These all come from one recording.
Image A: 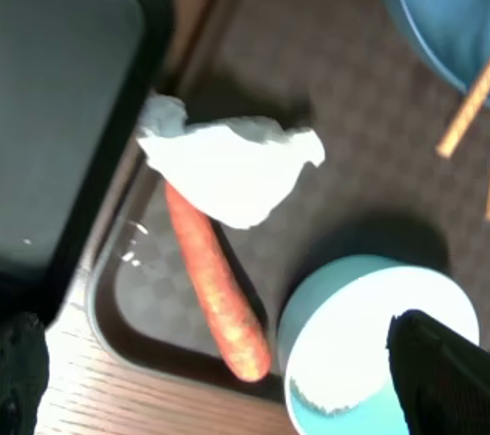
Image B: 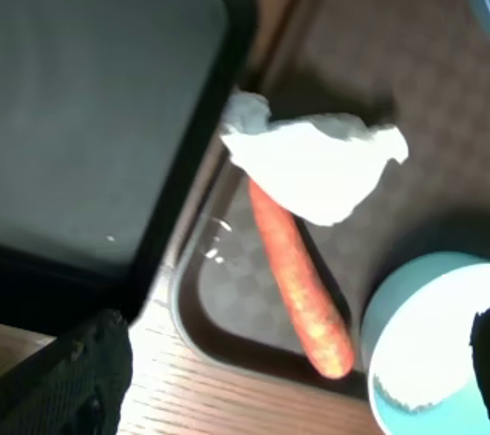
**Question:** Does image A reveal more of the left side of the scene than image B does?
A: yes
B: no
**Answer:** B

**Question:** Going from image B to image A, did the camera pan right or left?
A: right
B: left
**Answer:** A

